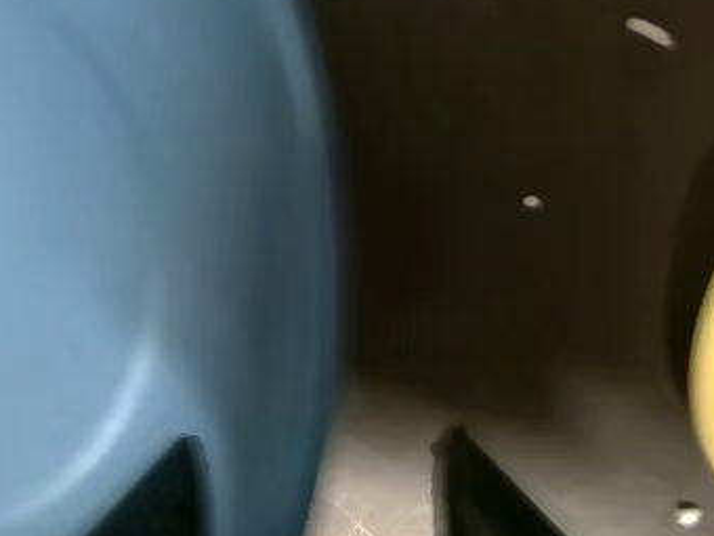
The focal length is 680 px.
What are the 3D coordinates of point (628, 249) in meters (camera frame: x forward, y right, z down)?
(0.112, 0.043, -0.003)

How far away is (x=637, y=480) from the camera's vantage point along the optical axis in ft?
0.38

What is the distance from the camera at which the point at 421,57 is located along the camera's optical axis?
116 millimetres

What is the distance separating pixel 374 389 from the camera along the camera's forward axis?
4.78 inches

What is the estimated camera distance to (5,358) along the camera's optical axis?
5.03 inches

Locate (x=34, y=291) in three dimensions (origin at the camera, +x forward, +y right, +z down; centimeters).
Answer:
(12.6, -6.1, 0.4)

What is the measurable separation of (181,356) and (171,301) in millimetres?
10

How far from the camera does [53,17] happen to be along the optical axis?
0.397 feet

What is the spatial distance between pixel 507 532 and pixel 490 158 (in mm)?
63

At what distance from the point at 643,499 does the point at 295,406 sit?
59mm

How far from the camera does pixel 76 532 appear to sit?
0.13 m

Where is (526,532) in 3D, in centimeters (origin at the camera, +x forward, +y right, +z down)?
(6.9, 1.6, 2.6)

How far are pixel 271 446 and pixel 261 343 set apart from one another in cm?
1.8

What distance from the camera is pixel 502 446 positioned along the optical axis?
0.388ft

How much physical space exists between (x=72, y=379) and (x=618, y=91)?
108 mm

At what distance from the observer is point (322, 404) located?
0.398 feet

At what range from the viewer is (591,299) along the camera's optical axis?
114mm
